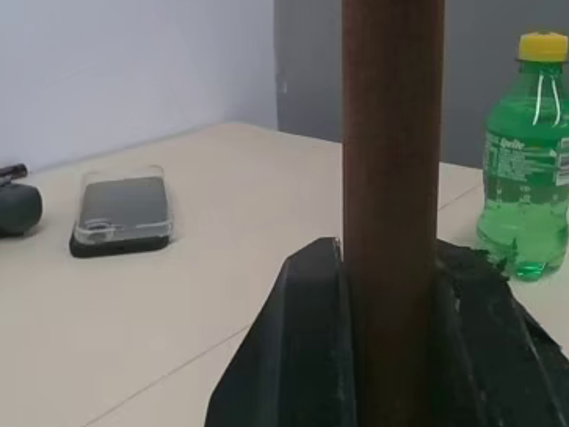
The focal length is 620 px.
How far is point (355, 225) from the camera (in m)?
0.079
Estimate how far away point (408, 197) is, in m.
0.076
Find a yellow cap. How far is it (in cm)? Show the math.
Pixel: (538, 46)
Edges: (519, 47), (568, 47)
Apparent size = 568 - 519 = 49 px
Physical size: about 2.9 cm
Distance from the camera = focal length * physical size / apparent size = 620 * 2.9 / 49 = 36.7 cm
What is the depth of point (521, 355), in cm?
6.6
